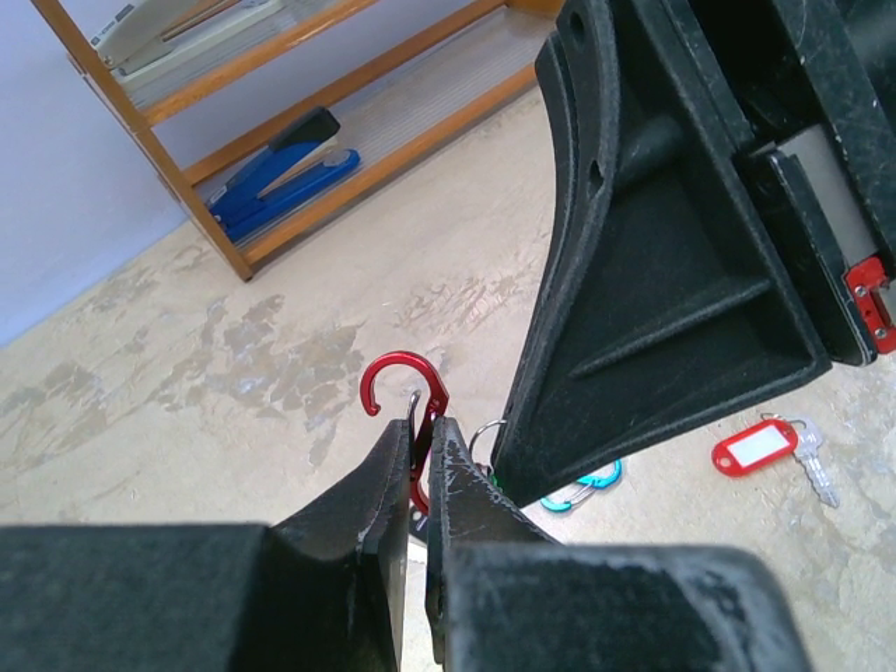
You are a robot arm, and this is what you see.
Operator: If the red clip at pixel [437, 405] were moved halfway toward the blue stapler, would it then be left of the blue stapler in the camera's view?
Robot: no
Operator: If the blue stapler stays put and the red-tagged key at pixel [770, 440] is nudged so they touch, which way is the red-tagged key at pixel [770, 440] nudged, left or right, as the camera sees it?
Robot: left
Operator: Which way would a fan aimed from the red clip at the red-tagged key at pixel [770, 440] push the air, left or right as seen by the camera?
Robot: right
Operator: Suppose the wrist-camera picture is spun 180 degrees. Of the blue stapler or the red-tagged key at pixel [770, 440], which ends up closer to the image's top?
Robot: the red-tagged key
